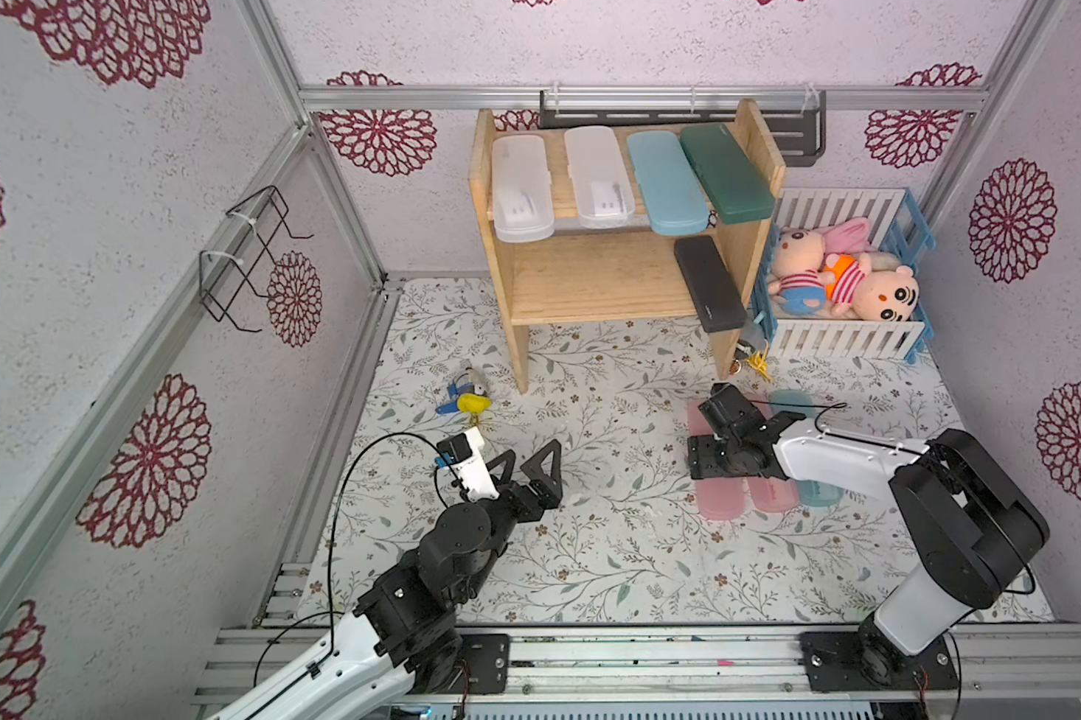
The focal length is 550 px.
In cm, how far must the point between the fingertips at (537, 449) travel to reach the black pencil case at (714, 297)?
37.0
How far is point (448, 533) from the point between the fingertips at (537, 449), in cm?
21.6
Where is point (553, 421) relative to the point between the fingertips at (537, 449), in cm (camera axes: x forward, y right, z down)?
23.7, -0.3, 0.1
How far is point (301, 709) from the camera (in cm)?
50.3
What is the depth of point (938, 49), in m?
0.916
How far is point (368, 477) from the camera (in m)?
0.935
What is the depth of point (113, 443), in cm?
58.3
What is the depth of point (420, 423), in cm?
100.5
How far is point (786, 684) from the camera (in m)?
0.739
